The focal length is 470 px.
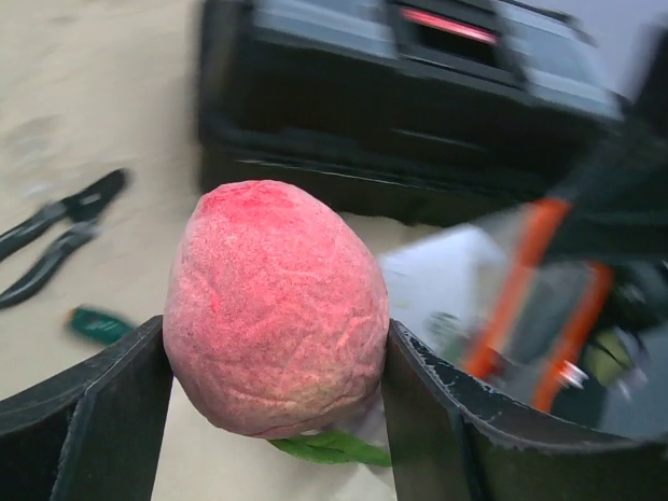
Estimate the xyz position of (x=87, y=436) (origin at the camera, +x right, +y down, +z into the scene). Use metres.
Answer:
(-0.043, 0.033, 0.078)

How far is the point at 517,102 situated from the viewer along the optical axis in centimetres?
41.6

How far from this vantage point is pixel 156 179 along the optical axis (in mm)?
469

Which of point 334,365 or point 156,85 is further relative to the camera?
point 156,85

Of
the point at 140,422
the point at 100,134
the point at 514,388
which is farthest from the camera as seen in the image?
the point at 100,134

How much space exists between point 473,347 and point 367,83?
0.753 feet

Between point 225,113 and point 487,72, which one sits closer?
point 225,113

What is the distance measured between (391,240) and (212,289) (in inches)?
18.05

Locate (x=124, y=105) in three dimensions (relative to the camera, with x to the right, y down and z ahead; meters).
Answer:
(-0.231, -0.160, 0.496)

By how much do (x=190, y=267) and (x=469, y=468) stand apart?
0.078 meters

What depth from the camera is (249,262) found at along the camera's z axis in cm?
11.2

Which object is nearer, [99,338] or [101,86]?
[99,338]

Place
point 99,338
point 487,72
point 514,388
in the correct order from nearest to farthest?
point 514,388 → point 99,338 → point 487,72

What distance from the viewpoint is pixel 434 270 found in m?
0.255

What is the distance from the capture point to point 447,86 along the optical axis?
38.8cm

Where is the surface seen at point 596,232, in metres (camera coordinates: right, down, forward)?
(0.125, -0.009, 0.230)

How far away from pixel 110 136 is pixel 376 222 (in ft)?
1.020

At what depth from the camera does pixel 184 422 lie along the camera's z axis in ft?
1.225

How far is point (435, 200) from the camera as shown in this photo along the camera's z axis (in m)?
0.510

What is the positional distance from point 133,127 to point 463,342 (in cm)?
41.7

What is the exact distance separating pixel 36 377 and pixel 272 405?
32.5 centimetres

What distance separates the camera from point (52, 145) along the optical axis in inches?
17.28

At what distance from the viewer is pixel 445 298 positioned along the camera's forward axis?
0.248 metres
